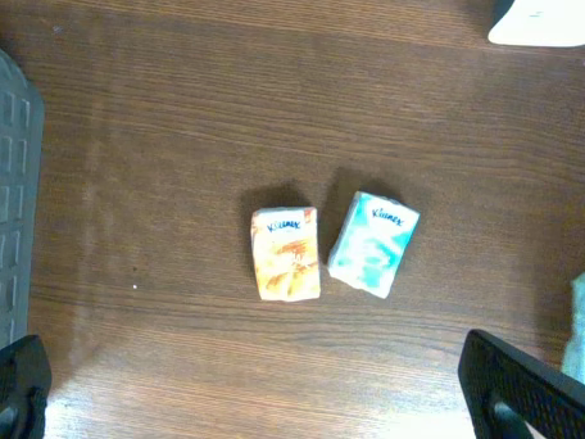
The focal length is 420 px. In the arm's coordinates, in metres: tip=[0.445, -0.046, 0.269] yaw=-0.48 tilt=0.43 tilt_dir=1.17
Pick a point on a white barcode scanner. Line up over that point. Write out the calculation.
White barcode scanner: at (557, 10)
Spot straight below the gripper: (267, 242)
Error right in the picture ≈ 0.212 m
Error up in the picture ≈ 0.176 m
Picture right, in the arm's axes = (cos(yaw), sin(yaw)) = (cos(-0.48), sin(-0.48)) = (0.887, -0.462)
Picture up, in the arm's axes = (-sin(yaw), cos(yaw)) = (0.462, 0.887)
Move = error right * picture right + error up * picture up = 0.212 * (0.887, -0.462) + 0.176 * (0.462, 0.887) = (0.269, 0.058) m
Target = tip + move = (0.445, -0.046) + (0.269, 0.058) = (0.714, 0.012) m
Length of the move = sqrt(0.269^2 + 0.058^2) = 0.275 m
Lined up to begin with (within 0.02 m)? 0.275 >= 0.02, so no
